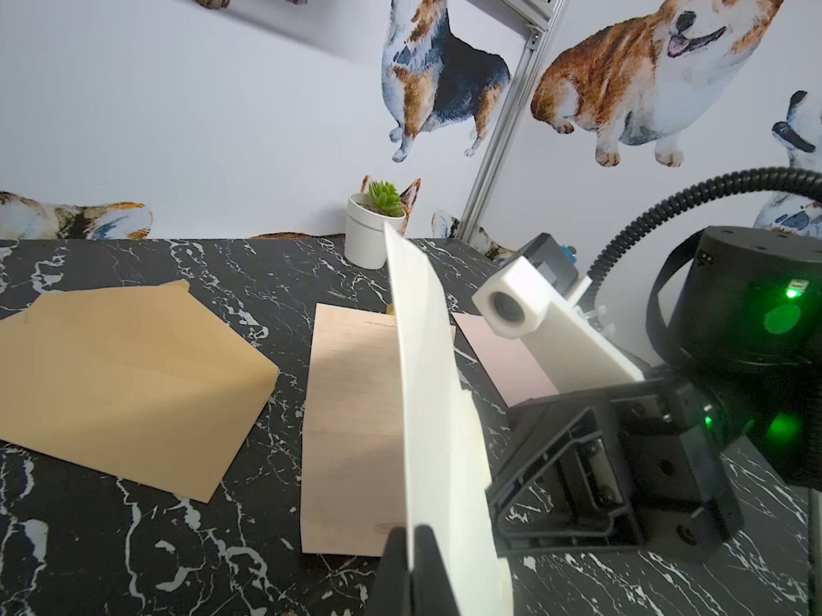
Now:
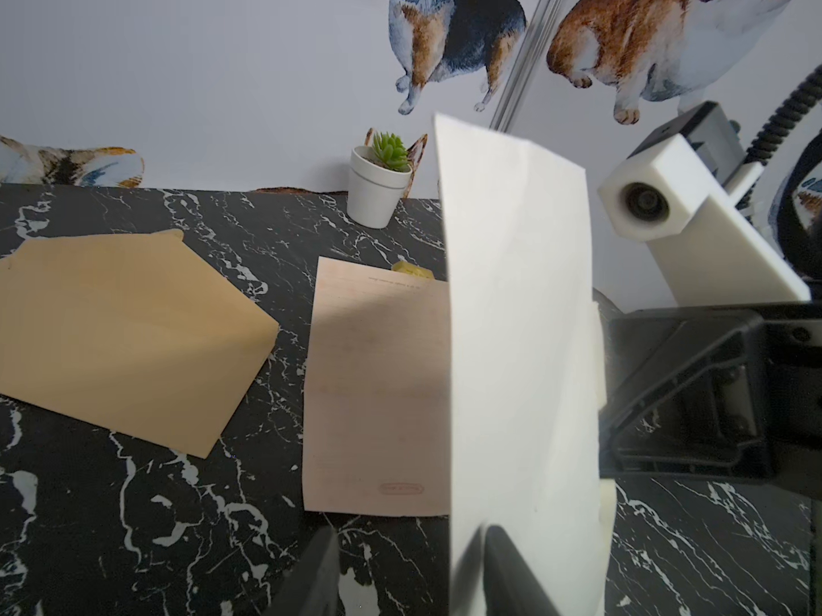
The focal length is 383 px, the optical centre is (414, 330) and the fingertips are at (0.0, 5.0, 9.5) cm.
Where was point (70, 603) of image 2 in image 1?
out of view
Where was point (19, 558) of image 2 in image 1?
[29, 607]
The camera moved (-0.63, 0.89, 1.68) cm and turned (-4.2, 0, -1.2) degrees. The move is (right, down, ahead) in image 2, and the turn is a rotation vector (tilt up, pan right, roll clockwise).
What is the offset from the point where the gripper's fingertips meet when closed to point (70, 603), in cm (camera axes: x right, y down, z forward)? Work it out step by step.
Match in image 1: out of view, so can't triangulate
Depth by eye ≈ 17.2 cm
Right of the camera ≈ -15.5 cm
Down from the camera ≈ 11.5 cm
From the fingertips = (right, down, depth) - fingertips = (-15.5, 11.5, 17.2) - (0.0, 5.0, 9.5) = (-15.5, 6.5, 7.7) cm
Between the fingers? no
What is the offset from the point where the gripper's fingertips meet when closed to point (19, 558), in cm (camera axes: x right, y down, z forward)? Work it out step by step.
Match in image 1: (29, 607)
Lens distortion: small
With the camera's turn undone = (29, 607) rotated by (4.2, 0, 1.2) degrees = (42, 559)
Shift in x = 42 - 19 = 23 px
Pixels from centre = 42 - 414 = -372 px
Depth = (focal length * move right - pixels from centre * move ahead) / shift = (383 * (-0.63) - (-372) * 1.68) / 23 = (-241.29 - (-624.96)) / 23 = 383.67 / 23 = 16.7 cm
Right of the camera ≈ -17.3 cm
Down from the camera ≈ 9.4 cm
From the fingertips = (right, down, depth) - fingertips = (-17.3, 9.4, 16.7) - (0.0, 5.0, 9.5) = (-17.3, 4.4, 7.2) cm
Between the fingers? no
